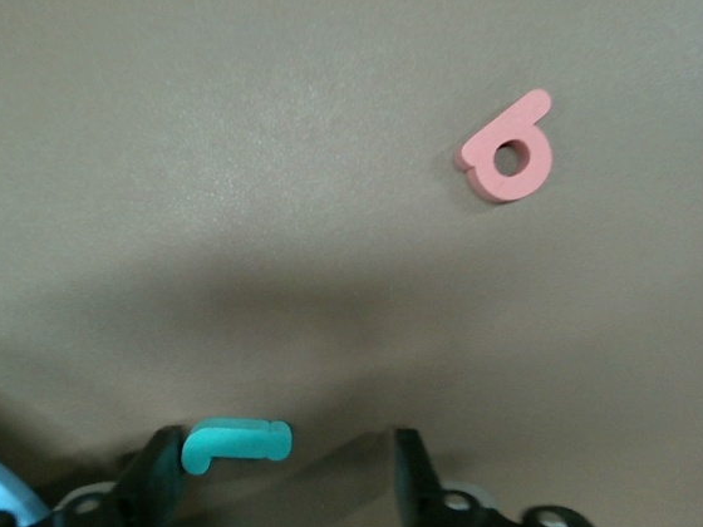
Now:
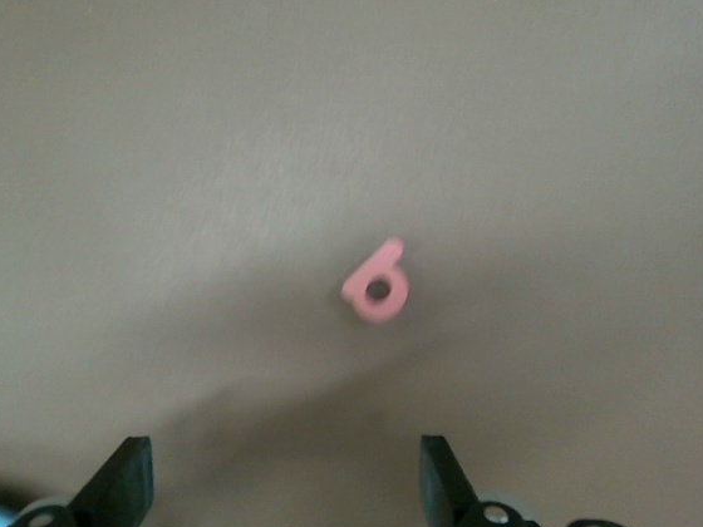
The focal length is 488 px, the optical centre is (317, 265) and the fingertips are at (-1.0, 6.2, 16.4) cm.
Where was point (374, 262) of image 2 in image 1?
[507, 121]
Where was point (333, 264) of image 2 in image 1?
[449, 121]
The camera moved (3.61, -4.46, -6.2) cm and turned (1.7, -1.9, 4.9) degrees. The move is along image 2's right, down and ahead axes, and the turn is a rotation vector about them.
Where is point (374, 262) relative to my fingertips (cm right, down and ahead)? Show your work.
In image 1: (507, 121)
Lens distortion: small
Corrected for the turn = (507, 121) rotated by (-1.7, 1.9, -4.9) degrees = (512, 118)
Disparity in y = 118 - 262 = -144 px
Pixels from centre = 118 - 265 = -147 px
Depth = (focal length * move down - pixels from centre * move ahead) / disparity = (488 * (-4.46) - (-147) * (-6.2)) / (-144) = (-2176.48 - 911.4) / (-144) = -3087.88 / (-144) = 21.4 cm
Right of the camera = (x - centre x) * depth / focal length = (374 - 317) * 21.4 / 488 = 2.5 cm
Down from the camera = (y - centre y) * depth / focal length = (262 - 265) * 21.4 / 488 = -0.1 cm
Offset = (right, down, depth) - fingertips = (2.5, -0.1, 21.4) - (-1.0, 6.2, 16.4) = (3.5, -6.3, 5.0) cm
Between the fingers? no
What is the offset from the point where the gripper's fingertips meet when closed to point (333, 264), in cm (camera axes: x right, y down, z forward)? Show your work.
In image 1: (449, 121)
Lens distortion: small
Corrected for the turn = (449, 121) rotated by (-1.7, 1.9, -4.9) degrees = (453, 124)
Disparity in y = 124 - 264 = -140 px
Pixels from centre = 124 - 265 = -141 px
Depth = (focal length * move down - pixels from centre * move ahead) / disparity = (488 * (-4.46) - (-141) * (-6.2)) / (-140) = (-2176.48 - 874.2) / (-140) = -3050.68 / (-140) = 21.8 cm
Right of the camera = (x - centre x) * depth / focal length = (333 - 317) * 21.8 / 488 = 0.7 cm
Down from the camera = (y - centre y) * depth / focal length = (264 - 265) * 21.8 / 488 = 0.0 cm
Offset = (right, down, depth) - fingertips = (0.7, 0.0, 21.8) - (-1.0, 6.2, 16.4) = (1.7, -6.2, 5.4) cm
Between the fingers? no
